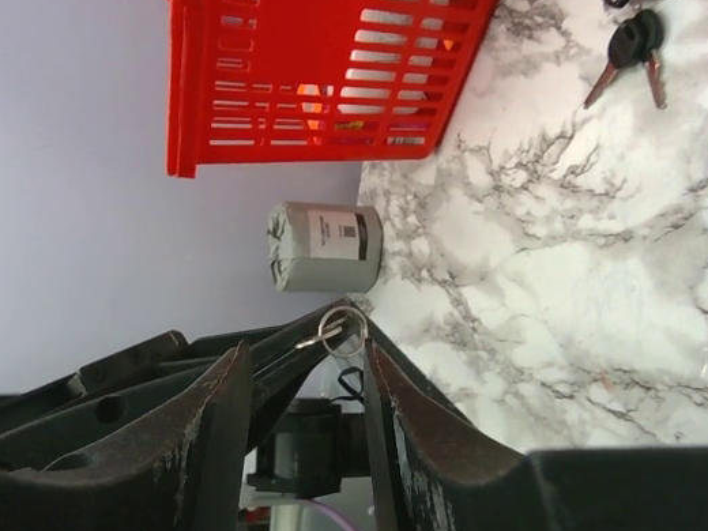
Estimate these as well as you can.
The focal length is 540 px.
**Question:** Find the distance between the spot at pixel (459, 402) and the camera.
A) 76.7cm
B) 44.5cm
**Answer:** B

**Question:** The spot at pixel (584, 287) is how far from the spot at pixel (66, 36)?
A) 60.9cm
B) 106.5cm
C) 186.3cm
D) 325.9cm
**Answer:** A

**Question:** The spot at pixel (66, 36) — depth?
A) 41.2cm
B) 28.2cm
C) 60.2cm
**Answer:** C

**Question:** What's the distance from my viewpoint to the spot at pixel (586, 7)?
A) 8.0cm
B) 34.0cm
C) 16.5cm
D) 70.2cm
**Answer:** B

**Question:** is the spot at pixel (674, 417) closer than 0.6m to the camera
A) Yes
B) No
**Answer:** A

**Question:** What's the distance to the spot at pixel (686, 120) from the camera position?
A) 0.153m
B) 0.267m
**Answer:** B

